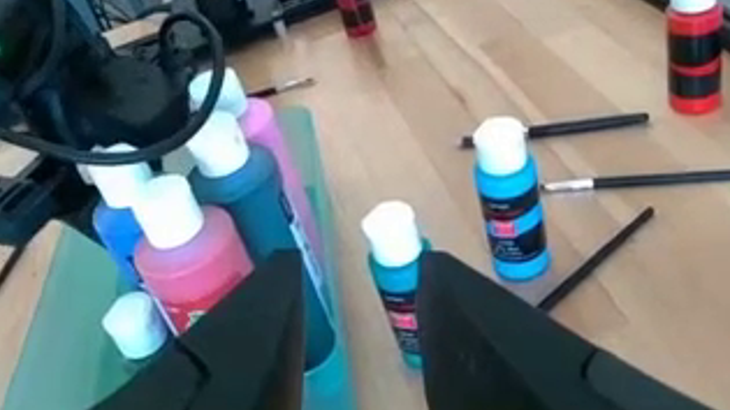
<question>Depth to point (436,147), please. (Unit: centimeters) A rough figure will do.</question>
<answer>59cm</answer>
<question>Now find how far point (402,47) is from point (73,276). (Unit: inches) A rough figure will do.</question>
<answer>15in</answer>
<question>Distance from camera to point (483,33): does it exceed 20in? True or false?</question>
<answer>true</answer>
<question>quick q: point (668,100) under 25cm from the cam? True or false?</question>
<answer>false</answer>
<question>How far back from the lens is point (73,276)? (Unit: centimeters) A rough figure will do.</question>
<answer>49cm</answer>
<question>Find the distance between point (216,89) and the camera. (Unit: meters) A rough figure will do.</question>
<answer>0.36m</answer>
